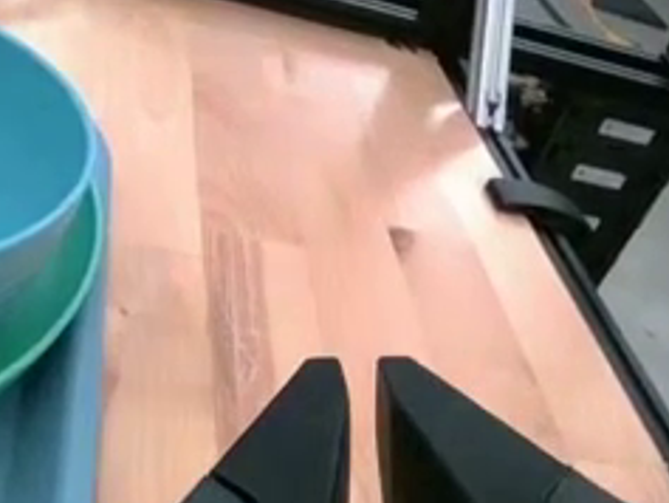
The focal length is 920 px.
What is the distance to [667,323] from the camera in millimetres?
2467

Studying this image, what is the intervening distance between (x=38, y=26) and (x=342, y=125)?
0.19 metres

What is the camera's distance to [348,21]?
0.68 meters

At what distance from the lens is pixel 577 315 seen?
460 millimetres

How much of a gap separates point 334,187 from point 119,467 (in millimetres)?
232

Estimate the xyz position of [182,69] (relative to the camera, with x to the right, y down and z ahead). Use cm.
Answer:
(-9.2, -10.9, 53.8)

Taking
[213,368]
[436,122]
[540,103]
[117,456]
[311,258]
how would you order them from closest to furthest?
[117,456], [213,368], [311,258], [436,122], [540,103]

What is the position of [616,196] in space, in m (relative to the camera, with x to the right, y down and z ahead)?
(0.239, -0.047, 0.797)

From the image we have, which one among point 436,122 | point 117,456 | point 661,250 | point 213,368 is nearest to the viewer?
point 117,456

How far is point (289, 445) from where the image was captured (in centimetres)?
8.0

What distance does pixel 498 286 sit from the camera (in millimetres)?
458

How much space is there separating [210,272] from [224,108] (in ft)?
0.51

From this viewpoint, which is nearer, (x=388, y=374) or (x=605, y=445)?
(x=388, y=374)

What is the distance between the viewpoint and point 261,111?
52.7cm

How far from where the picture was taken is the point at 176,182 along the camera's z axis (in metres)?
0.43

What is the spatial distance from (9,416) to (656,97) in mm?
619

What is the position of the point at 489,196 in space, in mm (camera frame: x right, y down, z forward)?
(88, -32, 534)

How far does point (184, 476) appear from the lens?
0.29 meters

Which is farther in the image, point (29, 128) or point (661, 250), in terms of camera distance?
point (661, 250)

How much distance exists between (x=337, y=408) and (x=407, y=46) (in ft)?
2.05

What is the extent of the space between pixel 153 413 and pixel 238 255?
10.9cm

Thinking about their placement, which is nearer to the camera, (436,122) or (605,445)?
(605,445)

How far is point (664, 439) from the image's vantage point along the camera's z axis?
40.0cm
